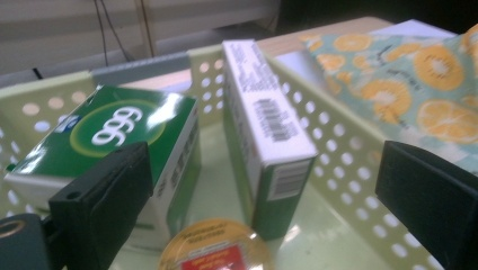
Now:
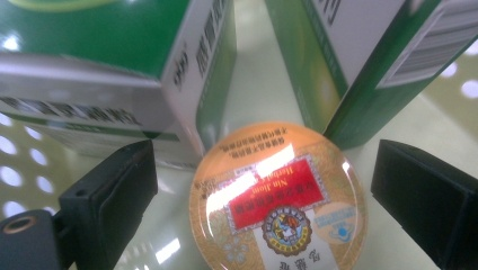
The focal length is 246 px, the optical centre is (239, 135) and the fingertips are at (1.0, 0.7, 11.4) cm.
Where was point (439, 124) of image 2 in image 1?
[335, 222]
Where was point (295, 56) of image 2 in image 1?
[238, 173]
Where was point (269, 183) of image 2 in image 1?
[211, 262]
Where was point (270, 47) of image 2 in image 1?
[225, 163]
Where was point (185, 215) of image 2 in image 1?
out of view
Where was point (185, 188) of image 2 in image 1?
[152, 269]
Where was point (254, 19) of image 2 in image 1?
[216, 143]
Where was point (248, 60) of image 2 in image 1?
[209, 171]
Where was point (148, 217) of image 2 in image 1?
out of view
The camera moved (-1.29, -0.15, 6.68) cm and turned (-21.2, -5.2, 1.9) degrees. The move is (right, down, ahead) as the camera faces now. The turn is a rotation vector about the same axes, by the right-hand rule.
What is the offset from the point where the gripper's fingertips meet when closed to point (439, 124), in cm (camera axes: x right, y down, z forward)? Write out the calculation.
Same point in image 1: (335, 222)
Lens distortion: small
Corrected for the turn = (335, 222) rotated by (21.2, 5.2, -1.9) degrees = (357, 126)
Parallax in x = 357 - 439 = -82 px
Pixels from centre = 357 - 239 = 118 px
Depth = (focal length * move right - pixels from centre * move ahead) / parallax = (246 * (-1.29) - 118 * 6.68) / (-82) = (-317.34 - 788.24) / (-82) = -1105.58 / (-82) = 13.5 cm
Right of the camera = (x - centre x) * depth / focal length = (439 - 239) * 13.5 / 246 = 11.0 cm
Down from the camera = (y - centre y) * depth / focal length = (124 - 135) * 13.5 / 246 = -0.6 cm
Offset = (right, down, depth) - fingertips = (11.0, -0.6, 13.5) - (1.0, 0.7, 11.4) = (10.0, -1.3, 2.1) cm
Between the fingers? no
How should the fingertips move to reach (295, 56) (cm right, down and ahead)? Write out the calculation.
Same point in image 1: (238, 173)
Lens distortion: small
Corrected for the turn = (238, 173) rotated by (21.2, 5.2, -1.9) degrees = (260, 80)
Parallax in x = 260 - 295 = -35 px
Pixels from centre = 260 - 239 = 21 px
Depth = (focal length * move right - pixels from centre * move ahead) / parallax = (246 * (-1.29) - 21 * 6.68) / (-35) = (-317.34 - 140.28) / (-35) = -457.62 / (-35) = 13.1 cm
Right of the camera = (x - centre x) * depth / focal length = (295 - 239) * 13.1 / 246 = 3.0 cm
Down from the camera = (y - centre y) * depth / focal length = (56 - 135) * 13.1 / 246 = -4.2 cm
Offset = (right, down, depth) - fingertips = (3.0, -4.2, 13.1) - (1.0, 0.7, 11.4) = (2.0, -4.9, 1.7) cm
Between the fingers? no
